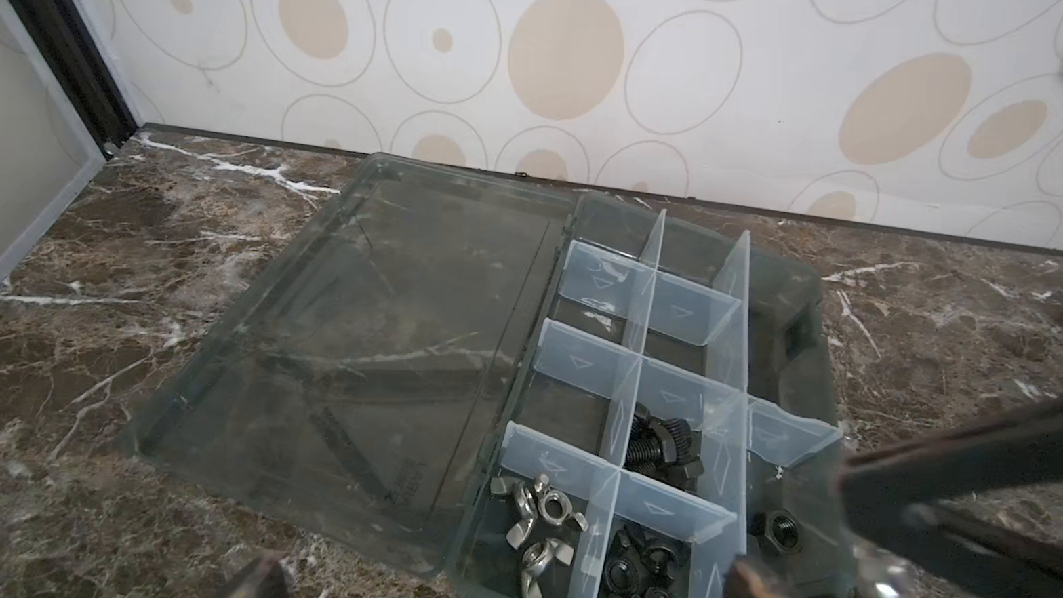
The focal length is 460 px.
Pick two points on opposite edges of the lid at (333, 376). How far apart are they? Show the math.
Physical size ≈ 30.9 cm
Edge pixels: (277, 517), (420, 162)
Size in pixels = sqrt((420 - 277)^2 + (517 - 162)^2) = 383 px
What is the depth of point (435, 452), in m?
0.290
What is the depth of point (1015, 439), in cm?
10.3
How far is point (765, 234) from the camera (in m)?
0.464
